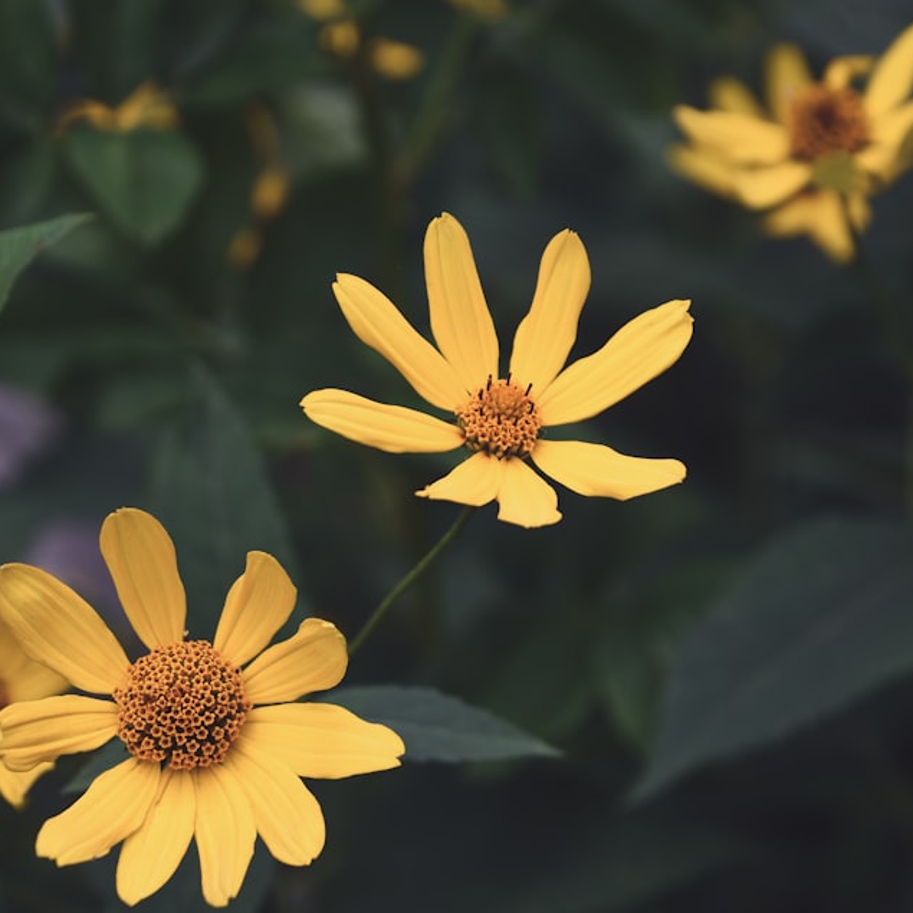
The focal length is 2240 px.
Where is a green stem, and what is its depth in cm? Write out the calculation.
Position in the image: (410, 578)
Edges: (348, 654), (473, 506)
Size in pixels = sqrt((473 - 348)^2 + (654 - 506)^2) = 194 px
Real size ≈ 2.6 cm
Distance = focal length * real size / size in pixels = 2240 * 2.6 / 194 = 30.0 cm
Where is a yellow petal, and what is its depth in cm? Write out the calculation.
Position in the image: (459, 302)
Edges: (437, 217), (479, 386)
Size in pixels = sqrt((479 - 437)^2 + (386 - 217)^2) = 174 px
Real size ≈ 2.5 cm
Distance = focal length * real size / size in pixels = 2240 * 2.5 / 174 = 32.2 cm
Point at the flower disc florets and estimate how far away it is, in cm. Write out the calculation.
Position in the image: (181, 705)
Edges: (128, 748), (233, 664)
Size in pixels = sqrt((233 - 128)^2 + (748 - 664)^2) = 134 px
Real size ≈ 1.8 cm
Distance = focal length * real size / size in pixels = 2240 * 1.8 / 134 = 30.1 cm
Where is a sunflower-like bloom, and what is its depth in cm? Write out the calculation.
Position in the image: (498, 396)
Edges: (348, 324), (682, 465)
Size in pixels = sqrt((682 - 348)^2 + (465 - 324)^2) = 363 px
Real size ≈ 5.3 cm
Distance = focal length * real size / size in pixels = 2240 * 5.3 / 363 = 32.7 cm
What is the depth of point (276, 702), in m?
0.312
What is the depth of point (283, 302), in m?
0.468
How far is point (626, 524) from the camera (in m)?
0.471
